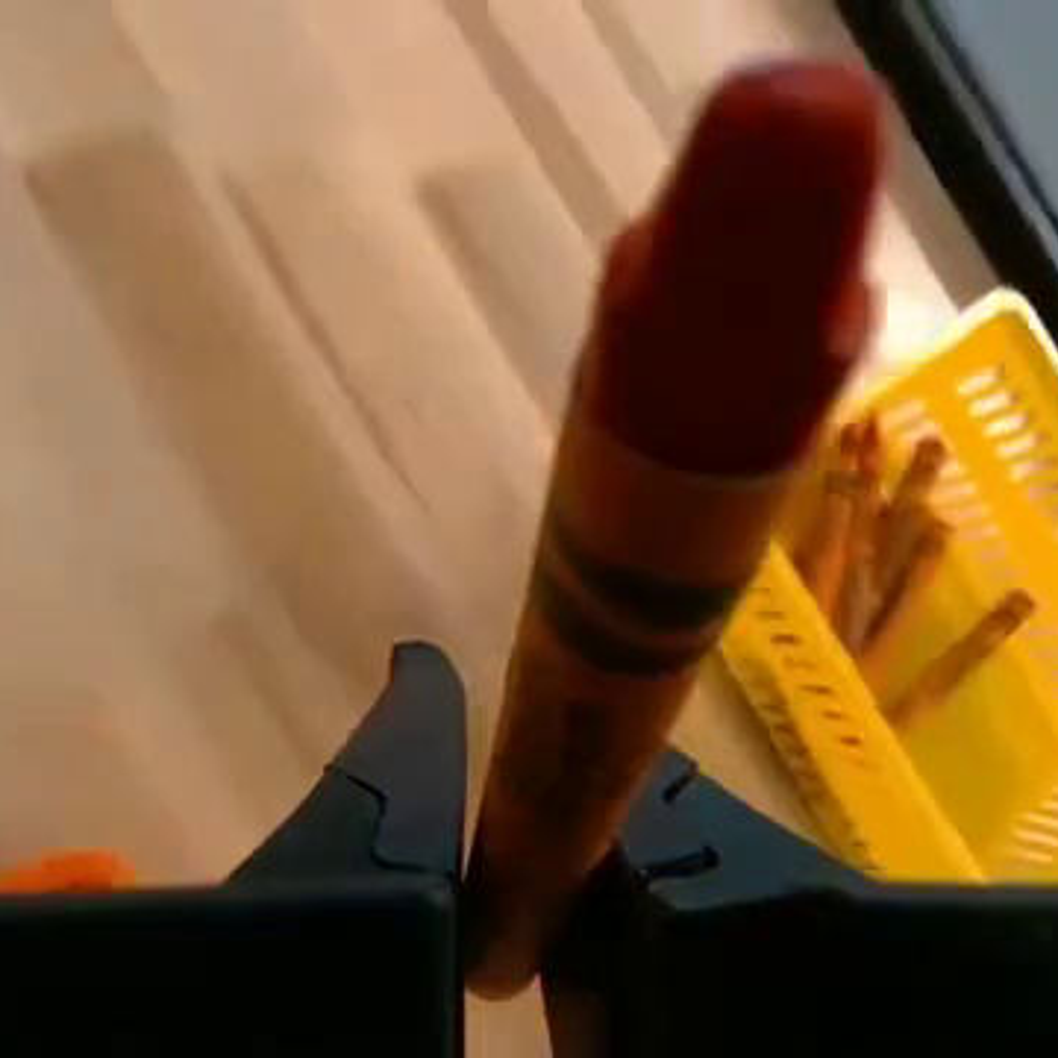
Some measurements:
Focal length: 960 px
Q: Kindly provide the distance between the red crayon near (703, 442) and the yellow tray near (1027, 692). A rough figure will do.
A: 0.31m
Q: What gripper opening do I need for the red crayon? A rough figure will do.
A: 0.01m
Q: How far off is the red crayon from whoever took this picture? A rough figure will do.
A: 0.04m
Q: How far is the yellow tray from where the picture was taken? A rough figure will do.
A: 0.29m
